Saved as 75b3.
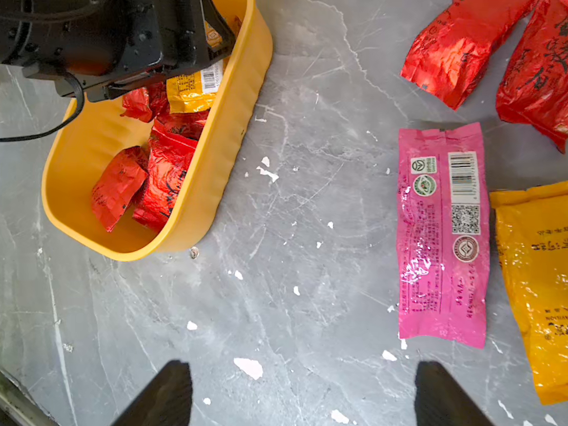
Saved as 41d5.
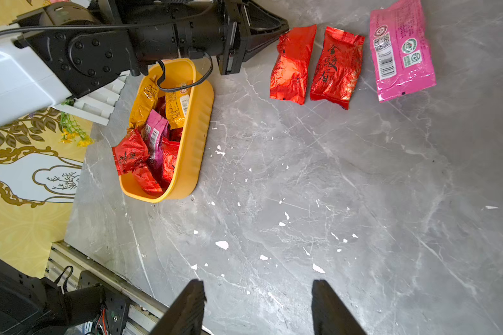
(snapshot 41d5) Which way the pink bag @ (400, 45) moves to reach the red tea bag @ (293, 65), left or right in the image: left.
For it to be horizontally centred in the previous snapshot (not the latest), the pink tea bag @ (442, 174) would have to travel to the left.
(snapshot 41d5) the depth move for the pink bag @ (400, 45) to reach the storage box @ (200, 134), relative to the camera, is farther
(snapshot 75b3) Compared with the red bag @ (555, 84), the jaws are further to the left in the image.
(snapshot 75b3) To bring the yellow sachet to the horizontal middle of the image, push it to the left.
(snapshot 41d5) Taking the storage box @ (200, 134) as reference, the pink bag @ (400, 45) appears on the right side in the photo.
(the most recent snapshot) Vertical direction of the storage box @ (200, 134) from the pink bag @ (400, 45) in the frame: down
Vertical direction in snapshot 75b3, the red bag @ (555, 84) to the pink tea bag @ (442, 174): down.
